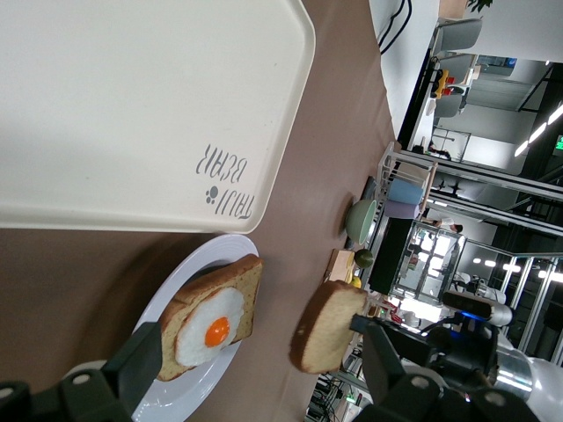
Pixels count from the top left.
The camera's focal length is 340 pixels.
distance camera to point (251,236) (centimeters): 46.1
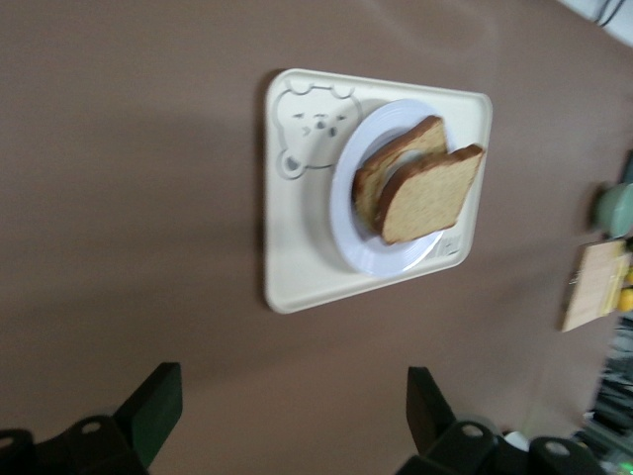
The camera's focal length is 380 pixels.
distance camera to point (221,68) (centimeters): 35.1
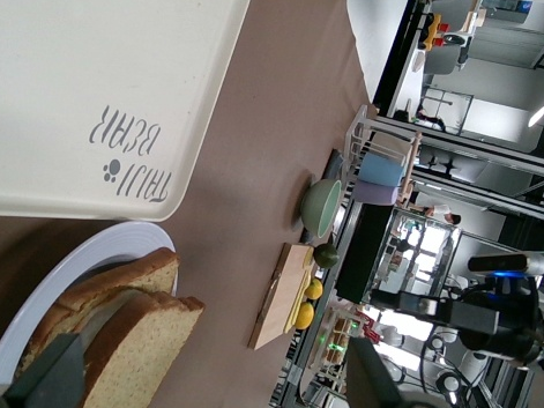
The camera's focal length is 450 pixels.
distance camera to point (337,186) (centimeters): 96.4
